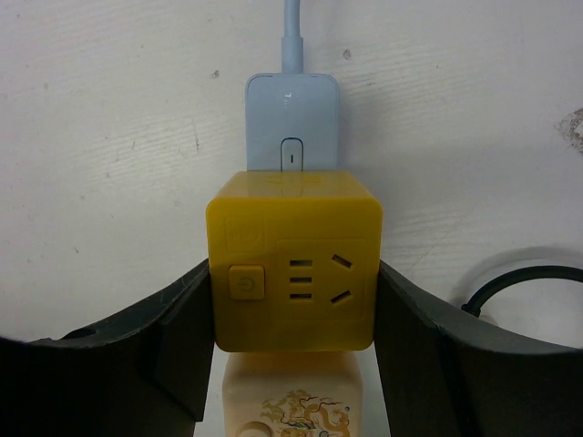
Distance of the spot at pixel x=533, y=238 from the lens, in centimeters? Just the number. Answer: 20.1
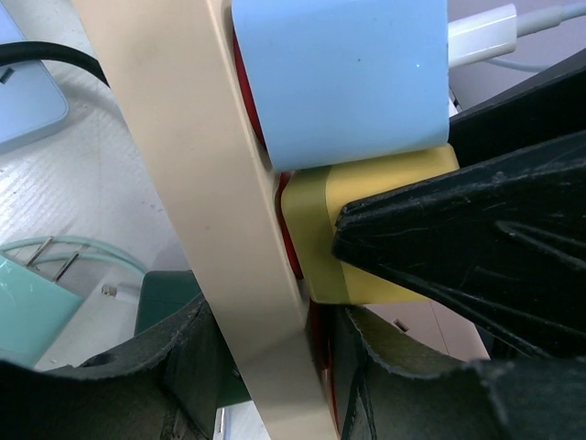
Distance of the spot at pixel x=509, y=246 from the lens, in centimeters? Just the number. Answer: 7.0
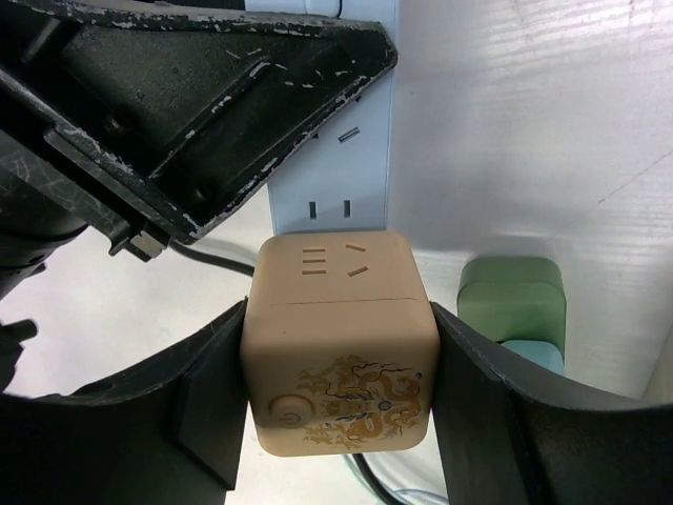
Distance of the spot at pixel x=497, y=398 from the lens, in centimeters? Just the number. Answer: 7.6
